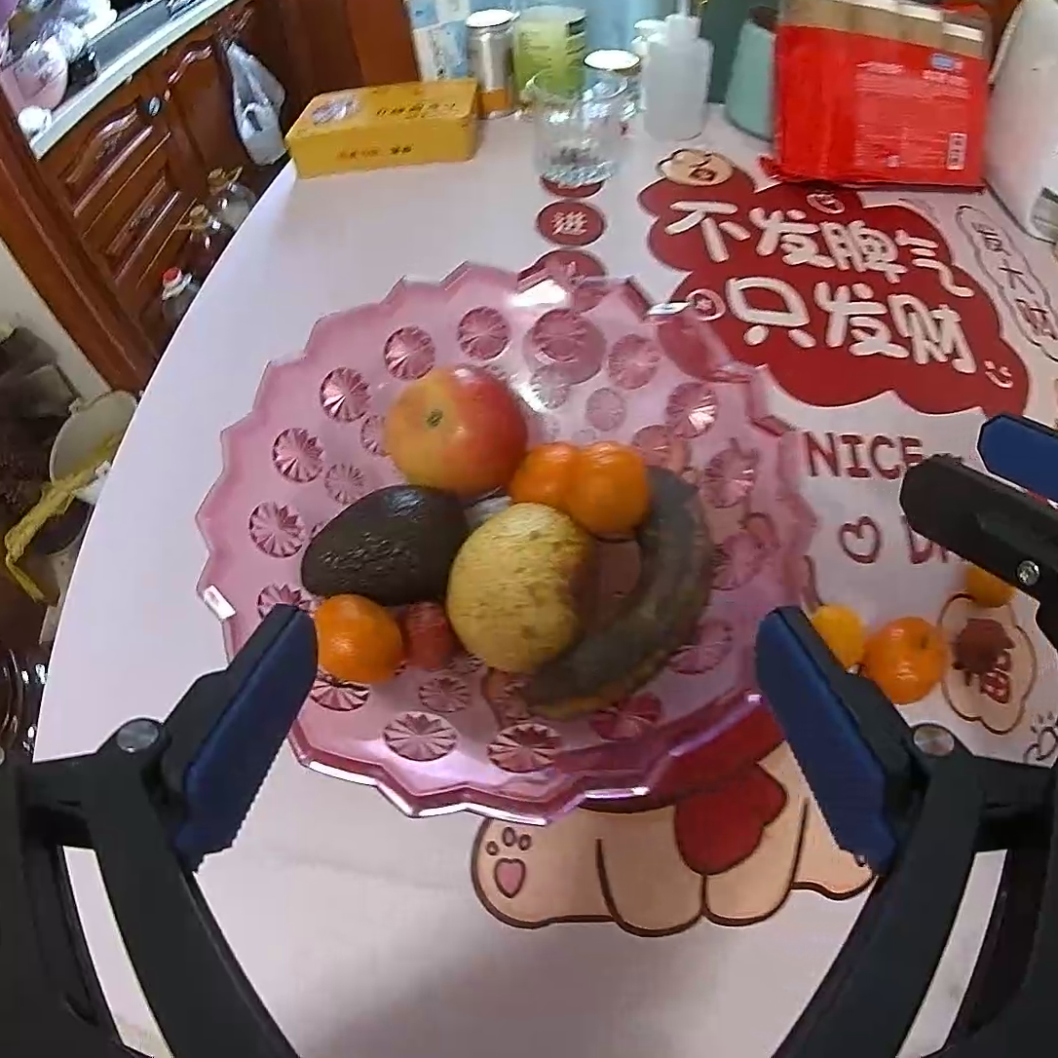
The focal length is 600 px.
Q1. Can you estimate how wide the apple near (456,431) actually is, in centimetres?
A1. about 7.1 centimetres

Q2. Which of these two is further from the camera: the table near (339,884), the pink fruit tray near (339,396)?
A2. the pink fruit tray

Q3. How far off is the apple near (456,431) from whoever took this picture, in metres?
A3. about 0.279 metres

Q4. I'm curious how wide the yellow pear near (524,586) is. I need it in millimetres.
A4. about 53 millimetres

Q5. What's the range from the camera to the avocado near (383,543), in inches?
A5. about 9.9 inches

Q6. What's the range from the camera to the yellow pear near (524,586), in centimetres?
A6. about 22.9 centimetres

